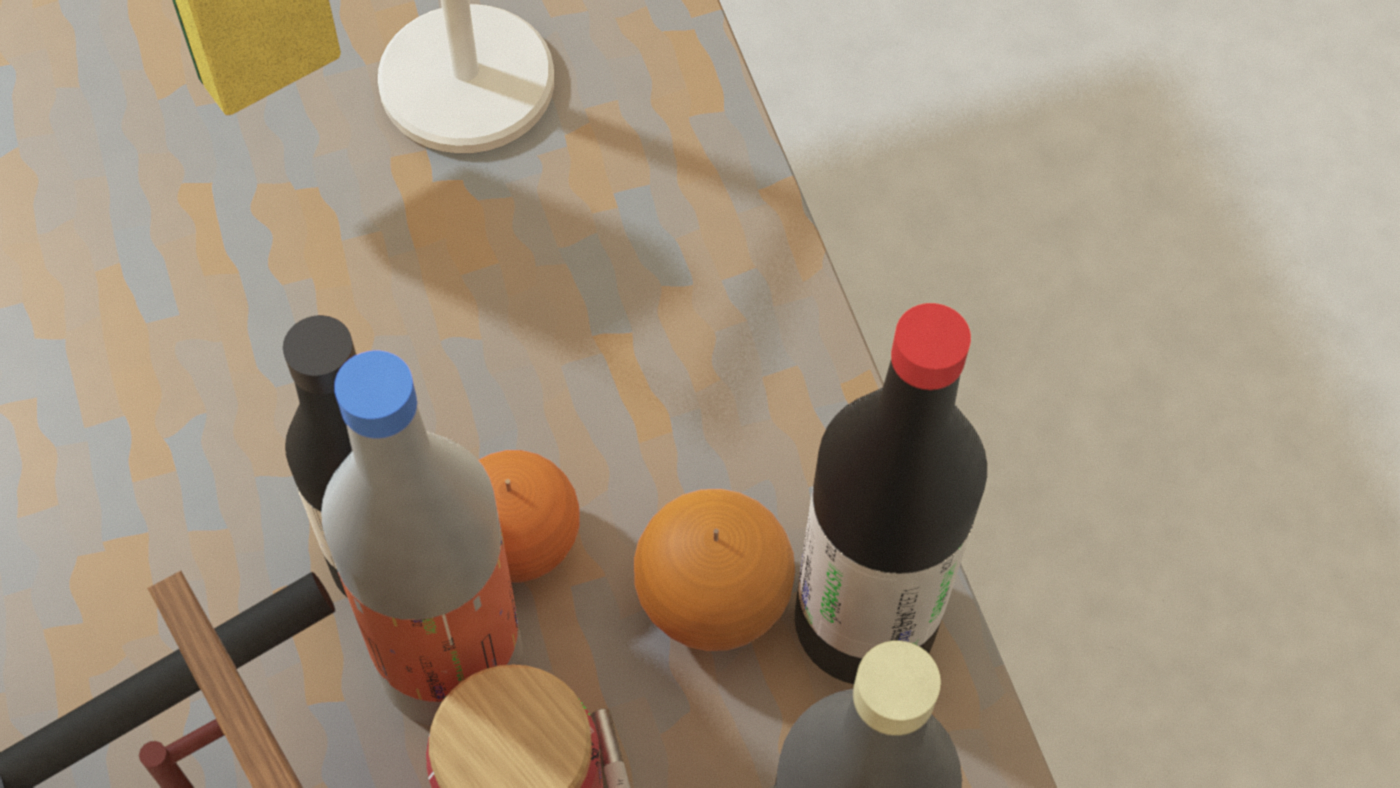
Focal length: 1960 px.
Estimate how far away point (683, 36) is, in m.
1.220
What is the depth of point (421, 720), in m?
1.004
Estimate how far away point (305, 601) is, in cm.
90.7
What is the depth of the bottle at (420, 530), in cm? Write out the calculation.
Real size ≈ 7.3 cm
Endpoints: (335, 562), (495, 502)
Size in the image = √((495 - 335)² + (562 - 502)²) = 171 px
Depth = focal length × real size / size in the image = 1960 × 7.3 / 171 = 83.7 cm
